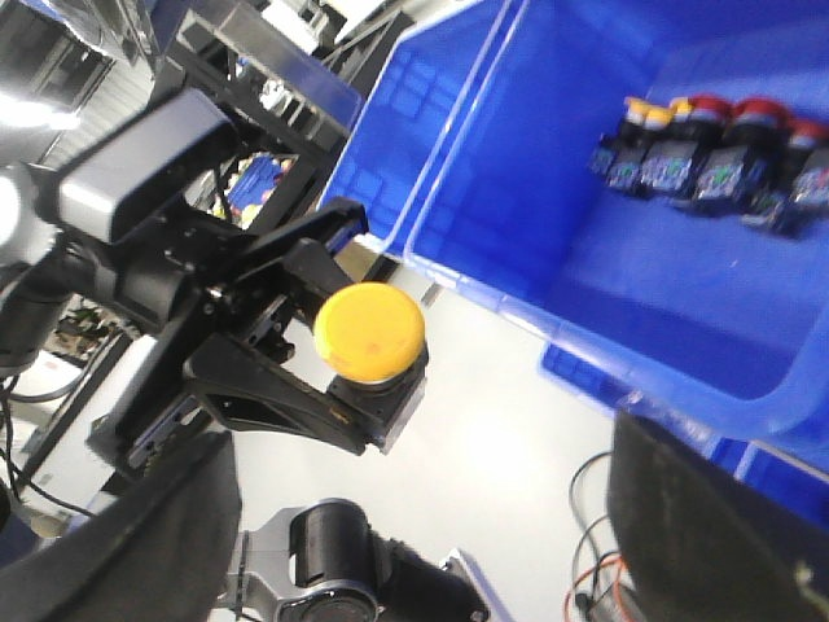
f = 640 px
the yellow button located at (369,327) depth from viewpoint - 21.7 centimeters.
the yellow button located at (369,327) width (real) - 3.7 centimeters.
